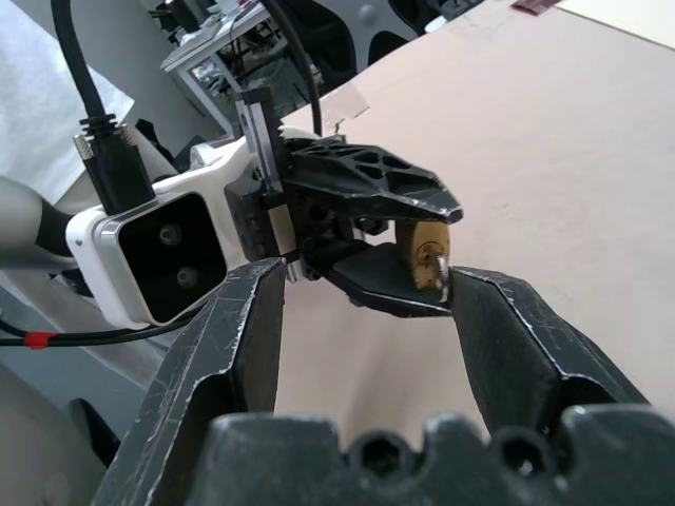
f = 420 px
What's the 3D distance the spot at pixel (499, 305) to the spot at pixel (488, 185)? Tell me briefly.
Straight line: 26.0 centimetres.
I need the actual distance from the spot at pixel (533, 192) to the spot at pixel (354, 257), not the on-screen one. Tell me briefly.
Roughly 19.0 centimetres.
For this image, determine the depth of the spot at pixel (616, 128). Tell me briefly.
29.1 centimetres from the camera.
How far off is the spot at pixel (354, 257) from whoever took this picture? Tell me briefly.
Roughly 15.6 centimetres.
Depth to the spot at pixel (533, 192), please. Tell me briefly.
Maybe 28.7 centimetres.
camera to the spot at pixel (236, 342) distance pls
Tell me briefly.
I'd say 6.5 centimetres.
